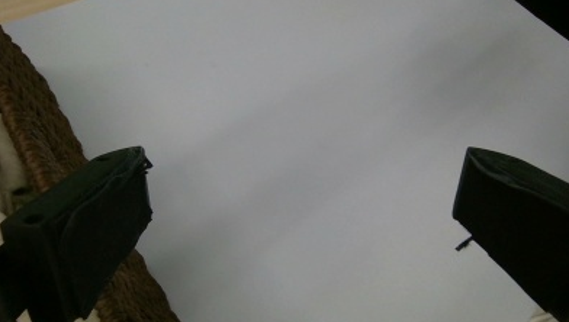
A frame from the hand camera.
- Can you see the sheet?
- Yes.
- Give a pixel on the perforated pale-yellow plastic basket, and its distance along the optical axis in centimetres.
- I don't see the perforated pale-yellow plastic basket anywhere in the frame.
